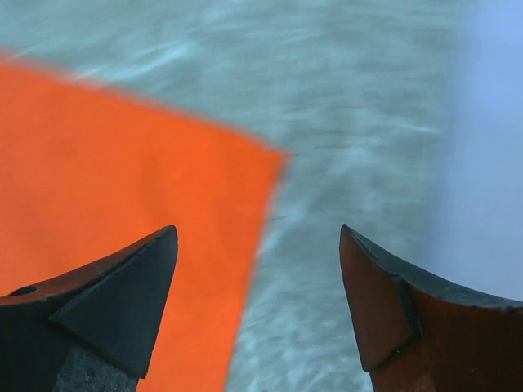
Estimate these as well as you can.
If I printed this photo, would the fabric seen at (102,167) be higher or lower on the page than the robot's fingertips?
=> higher
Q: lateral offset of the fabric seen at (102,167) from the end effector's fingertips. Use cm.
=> 12.2 cm left
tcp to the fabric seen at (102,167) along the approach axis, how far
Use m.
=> 0.090 m
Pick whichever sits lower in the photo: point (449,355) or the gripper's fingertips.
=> point (449,355)
